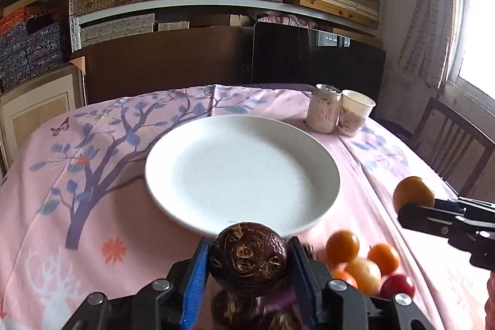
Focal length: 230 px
Q1. Before I do anything, I need to know how wide the dark brown wrinkled fruit near (248, 258) is. Give it in mm. Digits only.
A1. 40

Q2. How far are the dark brown wrinkled fruit near (248, 258) and the empty white plate near (241, 174) from each other, in mm? Digits only.
A2. 211

